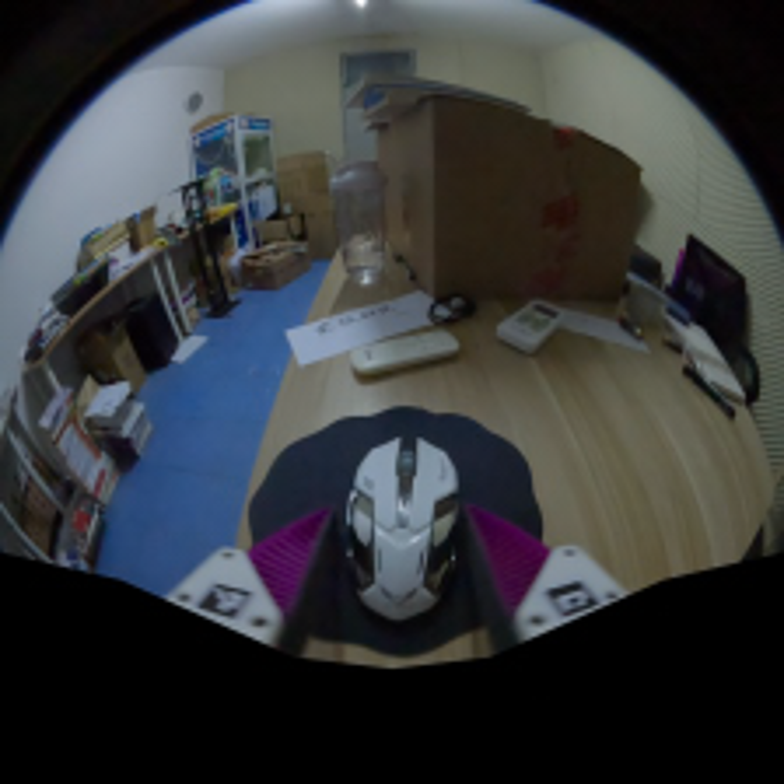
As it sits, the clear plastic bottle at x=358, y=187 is 197 mm tall.
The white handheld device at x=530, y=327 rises 18 mm from the table.
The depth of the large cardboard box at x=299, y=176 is 2372 mm.
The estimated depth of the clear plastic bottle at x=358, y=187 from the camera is 389 mm.
